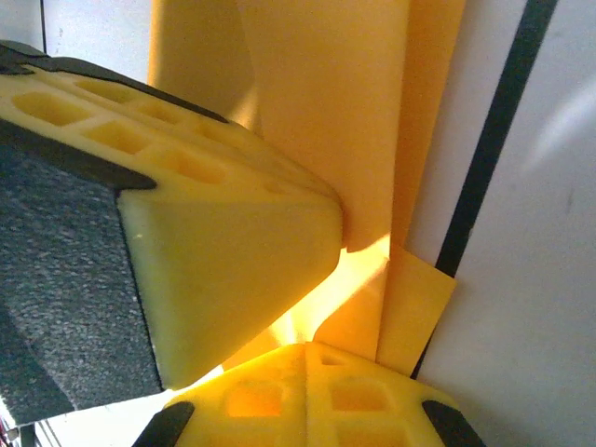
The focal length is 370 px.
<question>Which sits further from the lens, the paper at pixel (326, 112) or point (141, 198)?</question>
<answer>The paper at pixel (326, 112) is further away.</answer>
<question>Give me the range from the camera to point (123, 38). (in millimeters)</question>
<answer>Roughly 123 millimeters from the viewpoint.</answer>
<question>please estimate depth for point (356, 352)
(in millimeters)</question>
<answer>Maybe 80 millimeters.</answer>
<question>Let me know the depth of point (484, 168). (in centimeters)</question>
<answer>The depth is 6.0 centimeters.</answer>
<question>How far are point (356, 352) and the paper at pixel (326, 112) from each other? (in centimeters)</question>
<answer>Close to 5.1 centimeters.</answer>
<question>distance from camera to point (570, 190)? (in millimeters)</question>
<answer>Maybe 54 millimeters.</answer>
